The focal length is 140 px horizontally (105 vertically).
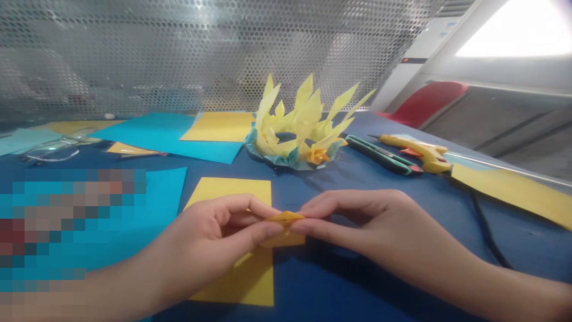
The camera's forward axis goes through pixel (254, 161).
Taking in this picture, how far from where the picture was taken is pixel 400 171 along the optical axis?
22.4 cm

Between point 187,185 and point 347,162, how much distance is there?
272 mm

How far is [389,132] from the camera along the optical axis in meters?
0.362

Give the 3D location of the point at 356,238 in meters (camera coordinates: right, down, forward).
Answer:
(0.072, 0.072, 0.099)

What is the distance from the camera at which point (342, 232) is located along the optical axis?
0.103 meters

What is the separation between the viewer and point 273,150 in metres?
0.226

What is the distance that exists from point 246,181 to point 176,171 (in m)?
0.115

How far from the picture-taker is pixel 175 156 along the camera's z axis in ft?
0.851

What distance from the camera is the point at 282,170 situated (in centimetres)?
23.2

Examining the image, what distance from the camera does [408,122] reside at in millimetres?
1590

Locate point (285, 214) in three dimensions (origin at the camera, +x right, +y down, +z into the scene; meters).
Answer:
(0.025, 0.056, 0.111)

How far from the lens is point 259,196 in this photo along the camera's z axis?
18.7cm

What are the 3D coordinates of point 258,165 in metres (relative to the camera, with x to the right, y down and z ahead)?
(0.008, 0.010, 0.244)

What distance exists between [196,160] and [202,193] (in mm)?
92

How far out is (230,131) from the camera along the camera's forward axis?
1.097ft

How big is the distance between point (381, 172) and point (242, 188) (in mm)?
229
